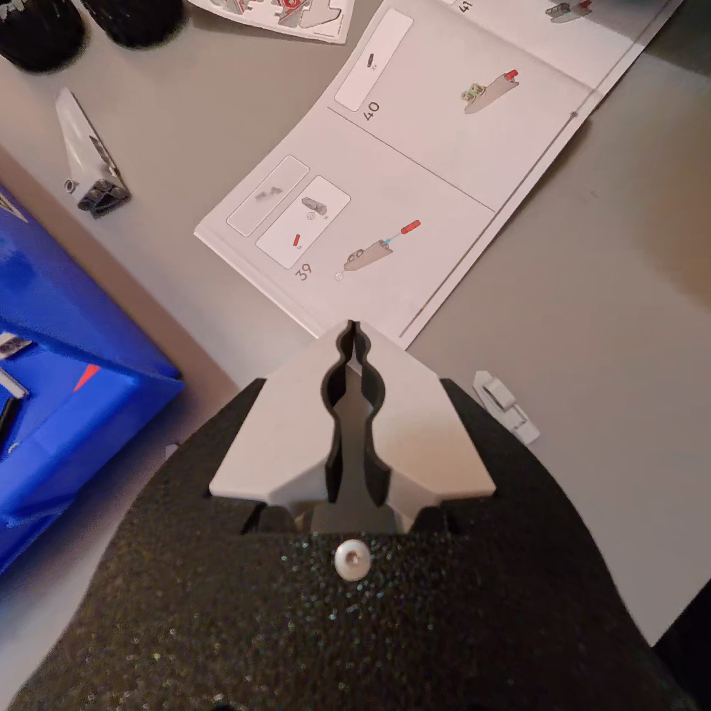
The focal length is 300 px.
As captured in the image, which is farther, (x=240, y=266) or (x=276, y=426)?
(x=240, y=266)

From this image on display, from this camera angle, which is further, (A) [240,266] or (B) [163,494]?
(A) [240,266]

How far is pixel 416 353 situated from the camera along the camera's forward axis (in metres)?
0.152

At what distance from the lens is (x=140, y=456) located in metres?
0.148

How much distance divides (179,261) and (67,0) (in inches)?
7.02

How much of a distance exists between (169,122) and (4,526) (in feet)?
0.695

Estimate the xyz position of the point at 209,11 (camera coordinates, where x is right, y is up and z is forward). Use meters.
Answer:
(-0.093, 0.220, 0.191)

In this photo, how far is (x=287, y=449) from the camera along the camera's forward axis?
0.242 feet

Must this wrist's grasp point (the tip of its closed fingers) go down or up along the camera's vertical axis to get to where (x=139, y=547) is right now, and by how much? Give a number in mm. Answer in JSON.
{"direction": "down", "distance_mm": 50}

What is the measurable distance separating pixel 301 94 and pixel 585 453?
24.9cm

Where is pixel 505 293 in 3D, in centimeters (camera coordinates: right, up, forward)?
(7.8, 3.2, 15.5)

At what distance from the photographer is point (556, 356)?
0.489ft

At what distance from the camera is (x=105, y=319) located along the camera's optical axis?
12.8 centimetres

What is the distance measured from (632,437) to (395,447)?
0.459ft

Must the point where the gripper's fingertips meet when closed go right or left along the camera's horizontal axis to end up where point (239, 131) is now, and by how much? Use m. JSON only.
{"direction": "left", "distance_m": 0.068}

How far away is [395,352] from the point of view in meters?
0.110

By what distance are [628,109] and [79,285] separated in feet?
0.994

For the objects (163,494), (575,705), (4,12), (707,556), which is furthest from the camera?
(4,12)

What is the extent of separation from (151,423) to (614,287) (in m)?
0.246

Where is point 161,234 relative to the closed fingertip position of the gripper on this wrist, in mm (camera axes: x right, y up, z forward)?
(-109, 54, 15)

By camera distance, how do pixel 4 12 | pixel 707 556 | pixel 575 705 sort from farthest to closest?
pixel 4 12 → pixel 707 556 → pixel 575 705

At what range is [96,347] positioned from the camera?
0.323ft

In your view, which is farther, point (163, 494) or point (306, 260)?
point (306, 260)

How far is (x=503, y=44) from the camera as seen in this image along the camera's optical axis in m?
0.171

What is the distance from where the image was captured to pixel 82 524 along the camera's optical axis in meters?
0.144

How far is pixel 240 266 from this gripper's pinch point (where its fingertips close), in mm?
72

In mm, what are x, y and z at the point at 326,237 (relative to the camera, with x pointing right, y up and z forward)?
(-16, 64, 162)
